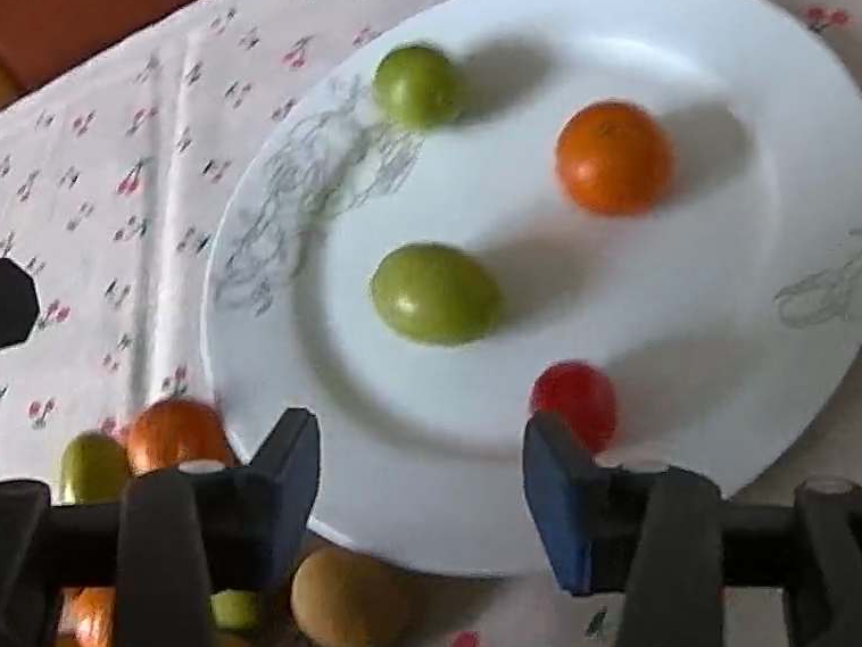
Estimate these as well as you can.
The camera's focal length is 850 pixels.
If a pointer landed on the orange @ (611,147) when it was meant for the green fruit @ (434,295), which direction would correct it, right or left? Left.
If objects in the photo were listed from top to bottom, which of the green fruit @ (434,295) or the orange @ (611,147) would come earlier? The orange.
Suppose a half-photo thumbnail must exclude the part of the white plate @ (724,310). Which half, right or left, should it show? Left.
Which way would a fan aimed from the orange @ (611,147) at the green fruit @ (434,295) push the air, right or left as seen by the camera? Left.
